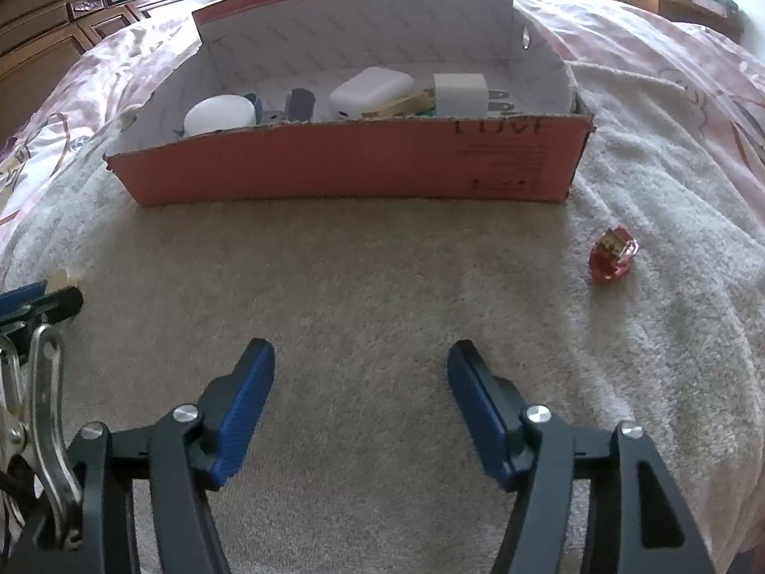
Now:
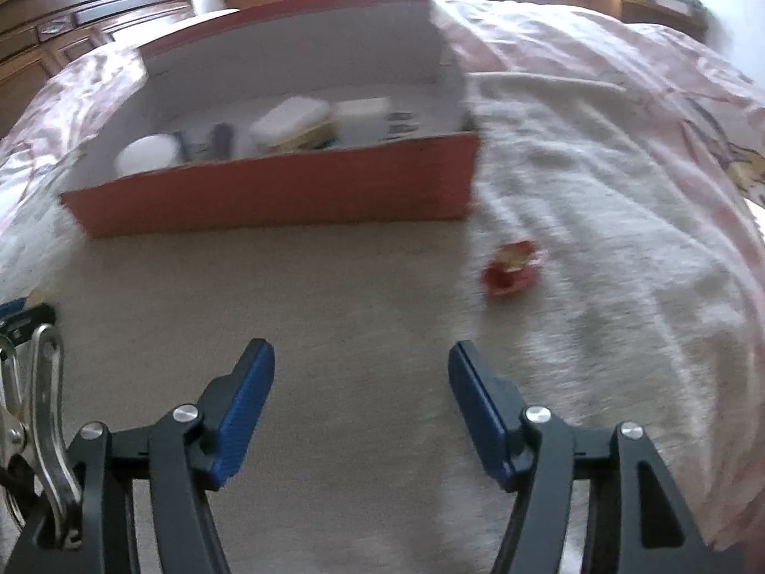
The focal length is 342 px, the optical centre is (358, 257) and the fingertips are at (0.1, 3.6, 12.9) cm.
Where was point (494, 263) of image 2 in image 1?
[598, 248]
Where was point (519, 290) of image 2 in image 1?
[620, 277]
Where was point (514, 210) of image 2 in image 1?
[603, 197]
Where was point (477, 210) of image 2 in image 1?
[573, 195]
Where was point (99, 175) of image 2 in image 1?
[152, 140]
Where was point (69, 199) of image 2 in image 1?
[119, 163]
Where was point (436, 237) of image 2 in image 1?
[537, 219]
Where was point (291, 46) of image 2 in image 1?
[365, 17]
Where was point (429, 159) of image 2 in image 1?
[538, 139]
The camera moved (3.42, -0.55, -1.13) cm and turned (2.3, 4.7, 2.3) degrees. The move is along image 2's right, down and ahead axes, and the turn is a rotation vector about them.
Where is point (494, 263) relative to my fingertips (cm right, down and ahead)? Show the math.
In image 1: (598, 248)
Lens distortion: too large to triangulate
Depth by eye ≈ 13.9 cm
Right of the camera ≈ 5.9 cm
Down from the camera ≈ 0.3 cm
From the fingertips = (right, down, depth) − fingertips = (5.9, 0.3, 13.9) − (0.1, 3.6, 12.9) = (5.8, -3.3, 1.0) cm
Between the fingers? no
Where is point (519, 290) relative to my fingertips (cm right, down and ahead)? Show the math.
In image 1: (620, 277)
Lens distortion: too large to triangulate
Depth by eye ≈ 14.2 cm
Right of the camera ≈ 7.3 cm
Down from the camera ≈ 1.5 cm
From the fingertips = (right, down, depth) − fingertips = (7.3, 1.5, 14.2) − (0.1, 3.6, 12.9) = (7.2, -2.1, 1.3) cm
Between the fingers? no
